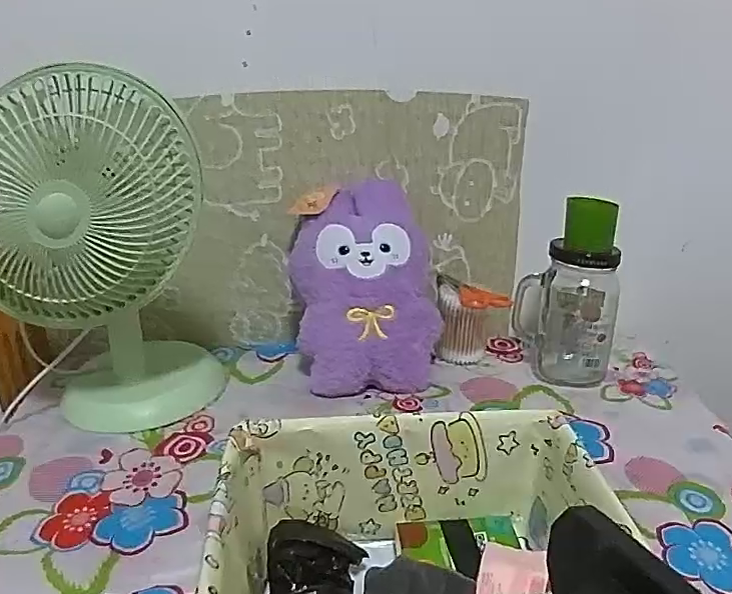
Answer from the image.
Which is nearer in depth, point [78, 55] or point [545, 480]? point [545, 480]
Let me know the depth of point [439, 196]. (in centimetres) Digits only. 67.5
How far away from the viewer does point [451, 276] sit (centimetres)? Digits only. 68.4
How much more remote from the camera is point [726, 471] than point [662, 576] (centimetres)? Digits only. 37.8
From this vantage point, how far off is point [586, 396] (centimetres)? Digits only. 57.3
